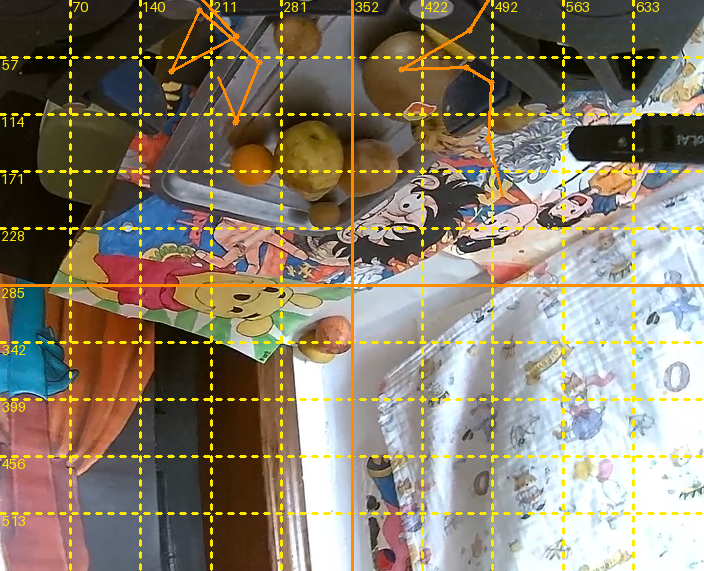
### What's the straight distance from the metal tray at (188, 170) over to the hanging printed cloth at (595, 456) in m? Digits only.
0.526

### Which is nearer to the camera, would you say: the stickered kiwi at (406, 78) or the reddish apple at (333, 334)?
stickered kiwi

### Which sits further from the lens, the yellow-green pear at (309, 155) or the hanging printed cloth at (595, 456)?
hanging printed cloth

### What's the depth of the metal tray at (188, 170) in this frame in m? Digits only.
0.320

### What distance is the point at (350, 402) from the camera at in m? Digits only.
0.737

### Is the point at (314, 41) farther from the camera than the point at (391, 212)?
No

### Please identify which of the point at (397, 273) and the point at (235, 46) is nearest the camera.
point at (235, 46)

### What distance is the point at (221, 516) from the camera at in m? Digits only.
0.691

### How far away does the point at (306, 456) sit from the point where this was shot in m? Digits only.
0.699

